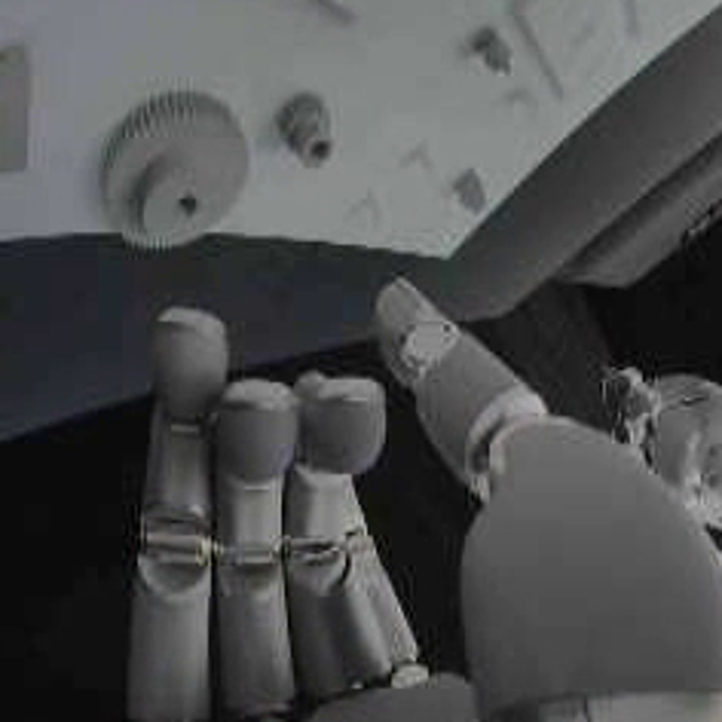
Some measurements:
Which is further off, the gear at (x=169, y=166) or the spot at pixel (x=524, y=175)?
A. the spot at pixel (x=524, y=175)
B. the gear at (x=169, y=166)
A
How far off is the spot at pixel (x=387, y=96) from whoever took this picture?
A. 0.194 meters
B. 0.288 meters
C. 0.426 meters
A
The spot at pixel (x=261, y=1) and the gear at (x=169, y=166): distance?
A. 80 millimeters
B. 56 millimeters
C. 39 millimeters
B
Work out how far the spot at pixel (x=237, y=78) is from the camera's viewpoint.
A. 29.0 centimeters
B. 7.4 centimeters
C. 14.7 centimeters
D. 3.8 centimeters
C
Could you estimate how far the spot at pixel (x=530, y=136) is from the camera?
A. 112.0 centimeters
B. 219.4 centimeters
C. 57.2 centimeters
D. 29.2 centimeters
D
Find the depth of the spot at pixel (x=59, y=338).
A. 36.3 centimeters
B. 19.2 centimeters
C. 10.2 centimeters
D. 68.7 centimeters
B
